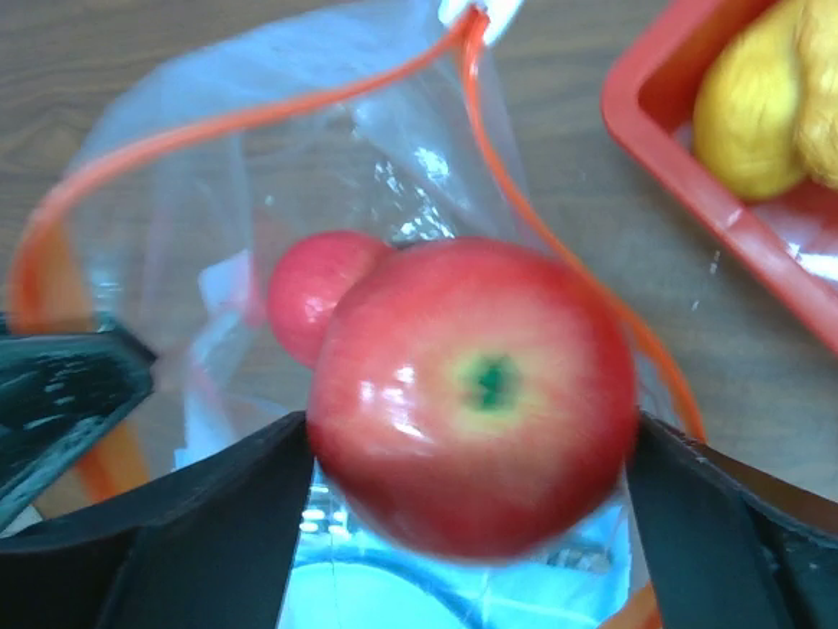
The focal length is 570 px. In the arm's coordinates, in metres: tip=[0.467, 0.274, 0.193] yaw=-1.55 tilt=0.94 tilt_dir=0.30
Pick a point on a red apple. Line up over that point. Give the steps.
Red apple: at (475, 389)
Spot straight below the gripper: (467, 422)
Offset right in the image ≈ 0.011 m
Offset up in the image ≈ 0.010 m
Image right, in the arm's axes = (cos(yaw), sin(yaw)) = (cos(-1.55), sin(-1.55)) = (0.021, -1.000)
Image up, in the arm's axes = (-sin(yaw), cos(yaw)) = (1.000, 0.021)
Move = offset right * image right + offset up * image up = 0.011 * (0.021, -1.000) + 0.010 * (1.000, 0.021) = (0.010, -0.011) m
New position = tip + move = (0.467, 0.274) + (0.010, -0.011) = (0.477, 0.263) m
Length of the move = sqrt(0.010^2 + (-0.011)^2) = 0.015 m
Lined up before the move (within 0.02 m)? 0.015 < 0.02, so yes
